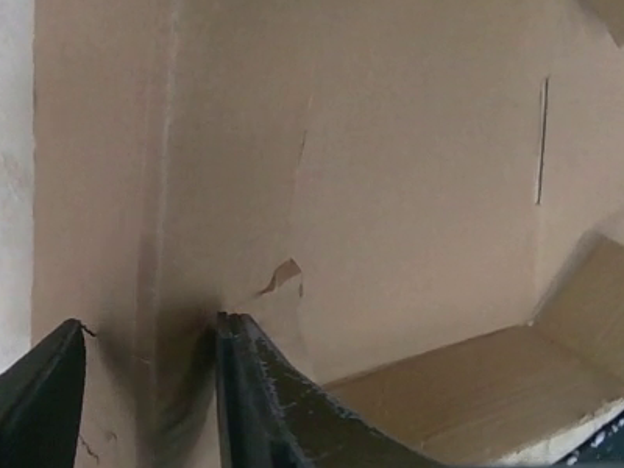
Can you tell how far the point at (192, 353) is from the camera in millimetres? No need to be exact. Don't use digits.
One hundred thirty-four millimetres.
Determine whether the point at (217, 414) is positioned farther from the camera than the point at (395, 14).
Nope.
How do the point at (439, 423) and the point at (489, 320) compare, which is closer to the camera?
The point at (439, 423).
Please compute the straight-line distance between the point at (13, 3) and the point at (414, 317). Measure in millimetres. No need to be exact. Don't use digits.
Two hundred five millimetres.
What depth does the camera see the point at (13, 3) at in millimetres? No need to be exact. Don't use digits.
Two hundred sixteen millimetres.
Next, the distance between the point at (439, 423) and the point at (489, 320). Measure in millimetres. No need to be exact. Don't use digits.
Eighty millimetres.
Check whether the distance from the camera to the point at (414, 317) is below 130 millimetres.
Nope.
